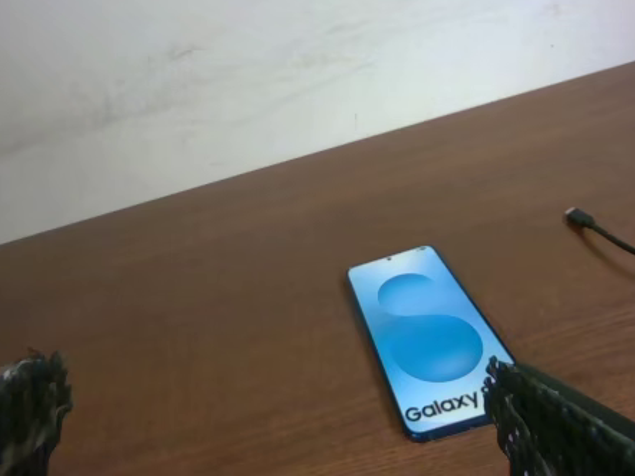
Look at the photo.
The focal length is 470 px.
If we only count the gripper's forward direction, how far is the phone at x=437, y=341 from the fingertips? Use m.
0.163 meters
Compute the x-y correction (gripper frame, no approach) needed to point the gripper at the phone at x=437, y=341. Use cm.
right by 9.7 centimeters, then down by 13.1 centimeters
